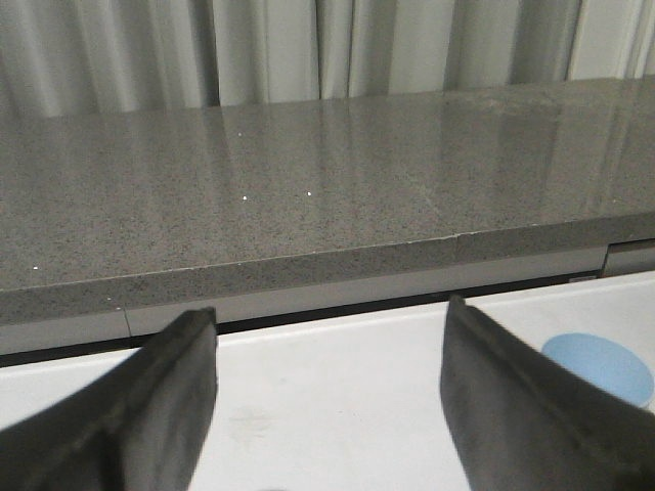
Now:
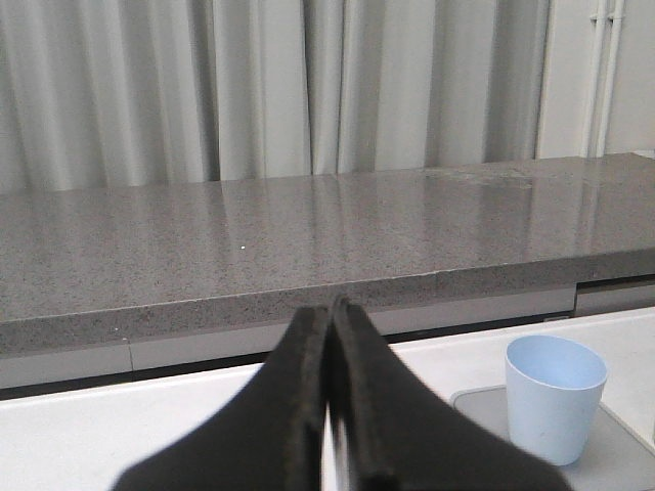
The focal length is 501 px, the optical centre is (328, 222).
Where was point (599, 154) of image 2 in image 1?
[637, 75]
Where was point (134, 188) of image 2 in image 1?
[128, 115]
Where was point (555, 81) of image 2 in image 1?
out of view
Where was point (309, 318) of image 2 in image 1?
on the gripper
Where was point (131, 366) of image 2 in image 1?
[129, 333]
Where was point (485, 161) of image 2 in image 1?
[511, 82]
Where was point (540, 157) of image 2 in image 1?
[572, 77]
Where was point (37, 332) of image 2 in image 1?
[24, 304]
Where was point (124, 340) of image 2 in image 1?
[118, 309]
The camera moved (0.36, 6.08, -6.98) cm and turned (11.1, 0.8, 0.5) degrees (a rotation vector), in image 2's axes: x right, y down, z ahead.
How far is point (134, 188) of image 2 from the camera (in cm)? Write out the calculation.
Match in image 1: (128, 115)
Lens distortion: small
Corrected for the turn = (128, 115) rotated by (-11.1, -0.8, -0.5) degrees = (124, 215)
Disparity in y = 215 - 188 = 27 px
Pixels from centre = 215 - 222 = -7 px
Depth = (focal length · move down - pixels from centre · move ahead) / disparity = (501 · 6.08 - (-7) · (-6.98)) / 27 = (3046.08 - 48.86) / 27 = 2997.22 / 27 = 111.0 cm
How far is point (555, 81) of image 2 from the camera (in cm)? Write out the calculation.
Match in image 1: out of view, so can't triangulate
Estimated depth ≈ 126.6 cm
